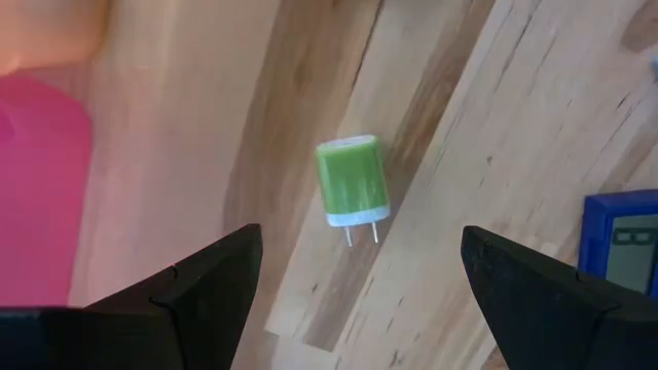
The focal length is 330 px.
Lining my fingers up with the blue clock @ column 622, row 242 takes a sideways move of 5.1 inches to the right.
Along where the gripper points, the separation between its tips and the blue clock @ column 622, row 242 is 1.8 inches.
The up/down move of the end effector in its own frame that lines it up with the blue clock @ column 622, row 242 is 0.9 inches down.
